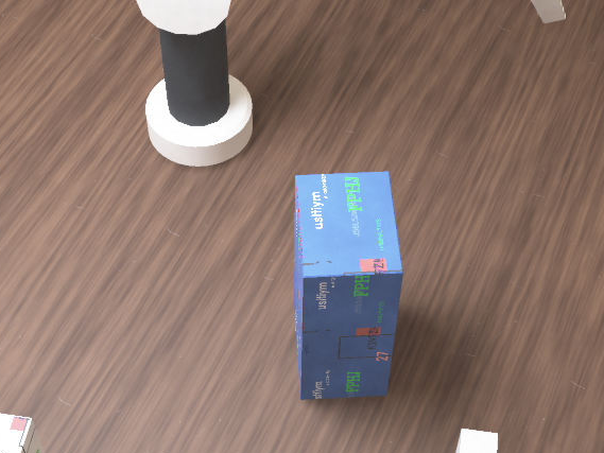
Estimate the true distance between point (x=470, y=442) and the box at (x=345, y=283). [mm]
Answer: 165
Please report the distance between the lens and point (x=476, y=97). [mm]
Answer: 1130
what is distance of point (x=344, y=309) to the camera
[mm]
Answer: 832
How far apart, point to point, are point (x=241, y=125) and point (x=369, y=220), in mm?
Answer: 269
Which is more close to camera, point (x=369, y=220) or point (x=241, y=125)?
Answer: point (x=369, y=220)
